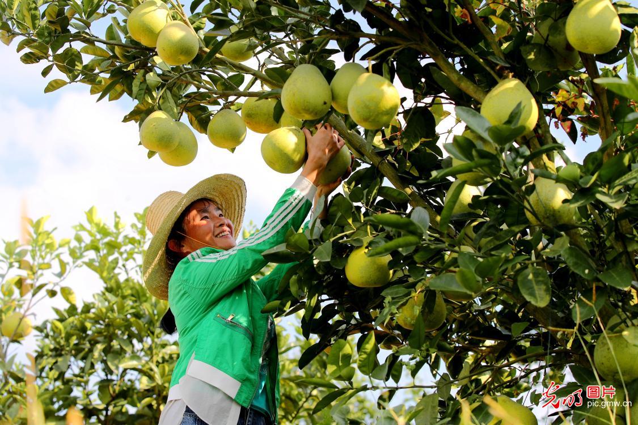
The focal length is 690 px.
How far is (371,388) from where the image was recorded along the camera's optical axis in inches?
65.5

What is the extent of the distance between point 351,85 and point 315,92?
0.32 ft

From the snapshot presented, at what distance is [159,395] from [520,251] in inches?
120

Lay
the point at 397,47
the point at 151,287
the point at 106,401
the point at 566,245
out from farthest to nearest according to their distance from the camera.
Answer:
the point at 106,401, the point at 151,287, the point at 397,47, the point at 566,245

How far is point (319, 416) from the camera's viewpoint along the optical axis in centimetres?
453

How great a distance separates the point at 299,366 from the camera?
6.65ft

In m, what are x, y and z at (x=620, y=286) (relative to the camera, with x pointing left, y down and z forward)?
(-0.61, 0.15, 1.38)

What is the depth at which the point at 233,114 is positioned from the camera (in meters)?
2.37

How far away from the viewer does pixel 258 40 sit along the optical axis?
2068 mm

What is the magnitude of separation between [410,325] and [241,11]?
3.46 ft

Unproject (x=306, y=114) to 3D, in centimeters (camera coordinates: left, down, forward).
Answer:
(3, -25, 176)

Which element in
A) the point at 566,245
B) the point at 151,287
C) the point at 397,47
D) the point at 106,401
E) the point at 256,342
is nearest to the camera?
the point at 566,245

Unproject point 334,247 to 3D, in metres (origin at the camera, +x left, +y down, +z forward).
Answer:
(-0.04, 0.10, 1.88)

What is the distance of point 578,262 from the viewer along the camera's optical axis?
1436 mm

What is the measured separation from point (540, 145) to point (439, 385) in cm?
66

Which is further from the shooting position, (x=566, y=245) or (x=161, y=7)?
(x=161, y=7)

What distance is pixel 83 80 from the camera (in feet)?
8.40

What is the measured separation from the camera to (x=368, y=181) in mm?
2035

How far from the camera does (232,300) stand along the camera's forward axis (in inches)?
88.1

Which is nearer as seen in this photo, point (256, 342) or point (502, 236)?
point (502, 236)

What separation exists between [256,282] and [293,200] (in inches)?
19.7

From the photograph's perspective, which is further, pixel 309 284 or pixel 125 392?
pixel 125 392

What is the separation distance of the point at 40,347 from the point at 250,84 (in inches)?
113
